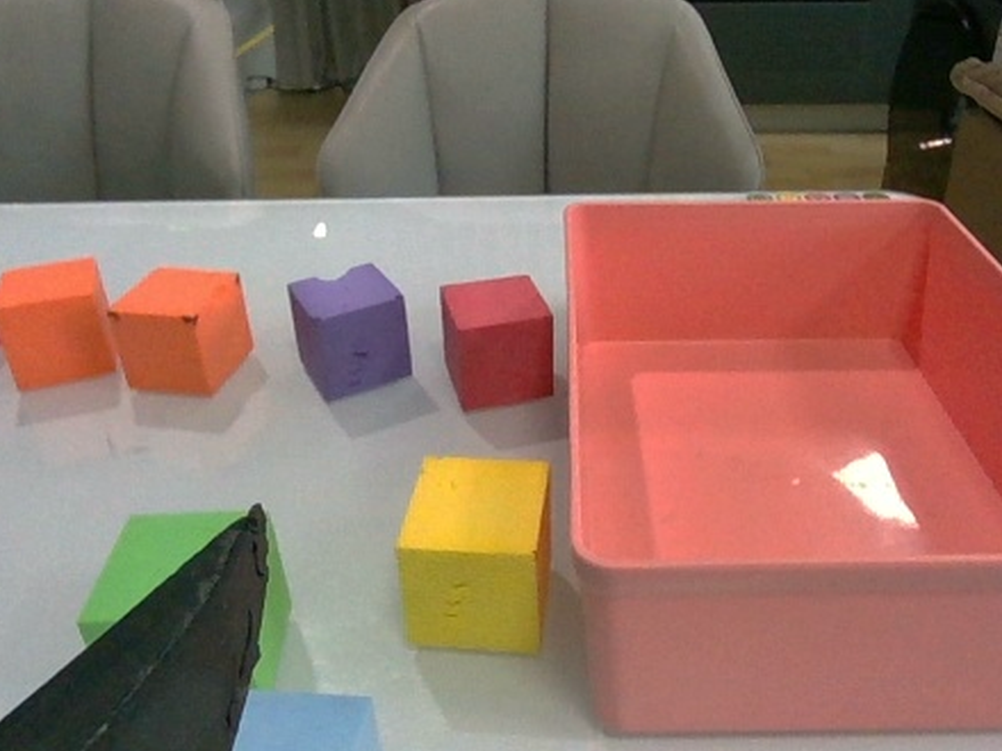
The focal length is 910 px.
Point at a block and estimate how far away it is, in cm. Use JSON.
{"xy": [477, 520], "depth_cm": 39.3}
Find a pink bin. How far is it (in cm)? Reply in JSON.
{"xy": [827, 406], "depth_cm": 56.5}
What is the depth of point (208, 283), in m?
0.60
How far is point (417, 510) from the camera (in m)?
0.40
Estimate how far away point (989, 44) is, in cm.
180.7
